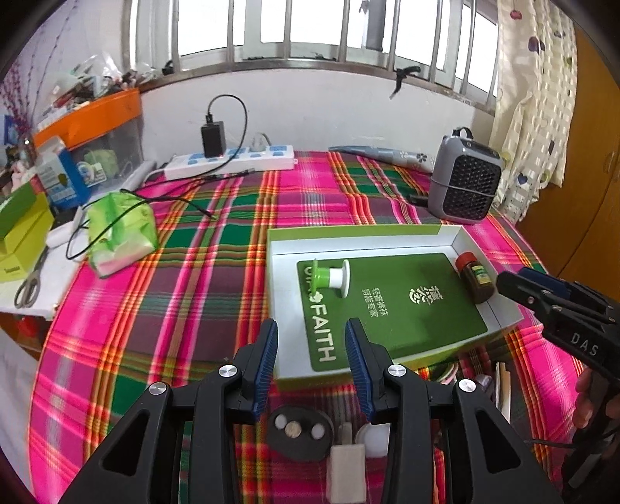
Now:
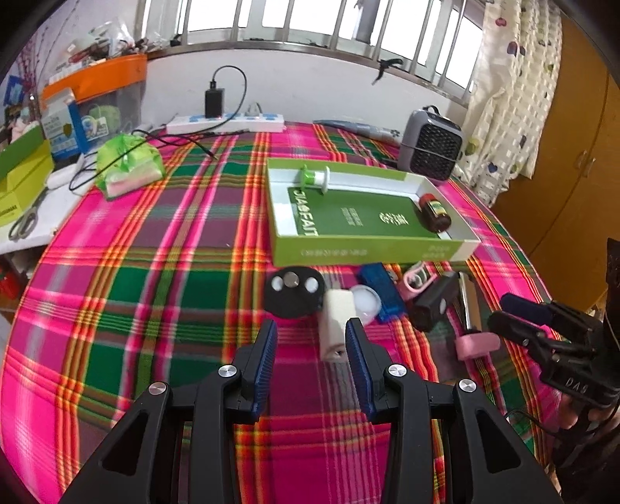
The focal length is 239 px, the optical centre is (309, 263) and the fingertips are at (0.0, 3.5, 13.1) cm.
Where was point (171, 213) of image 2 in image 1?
[164, 305]
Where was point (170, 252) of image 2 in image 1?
[165, 364]
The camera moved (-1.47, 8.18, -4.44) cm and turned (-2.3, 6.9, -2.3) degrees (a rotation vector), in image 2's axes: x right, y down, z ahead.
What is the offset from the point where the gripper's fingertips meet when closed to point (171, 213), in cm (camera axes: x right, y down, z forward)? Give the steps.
Match in image 1: (164, 305)
Lens distortion: too large to triangulate
Depth ≈ 22.5 cm
Right of the camera ≈ -15.0 cm
Down from the camera ≈ -5.5 cm
From the fingertips = (right, down, depth) − fingertips = (-15.0, -5.5, 22.5) − (0.0, 3.5, 13.1) = (-15.0, -9.0, 9.4) cm
Between the fingers? no
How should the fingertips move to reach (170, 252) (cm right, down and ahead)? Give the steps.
Match in image 1: (165, 364)
Lens distortion: too large to triangulate
Depth ≈ 19.0 cm
Right of the camera ≈ -12.5 cm
Down from the camera ≈ -1.0 cm
From the fingertips = (right, down, depth) − fingertips = (-12.5, -1.0, 19.0) − (0.0, 3.5, 13.1) = (-12.5, -4.5, 5.9) cm
Between the fingers? no
